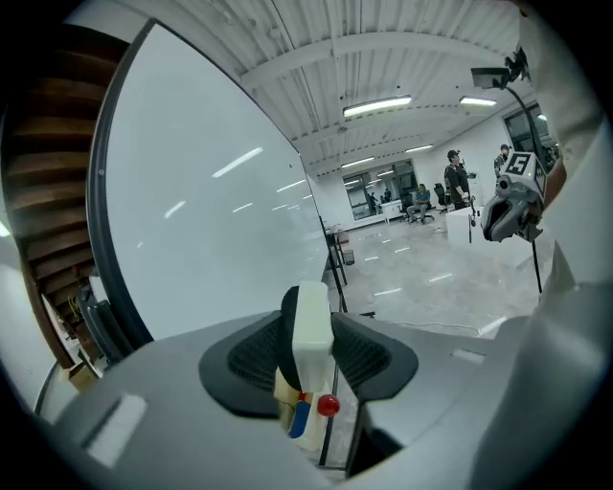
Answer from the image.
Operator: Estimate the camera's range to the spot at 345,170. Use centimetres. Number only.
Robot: 433
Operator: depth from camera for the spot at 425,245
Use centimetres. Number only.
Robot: 244
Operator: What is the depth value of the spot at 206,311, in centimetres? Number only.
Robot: 15
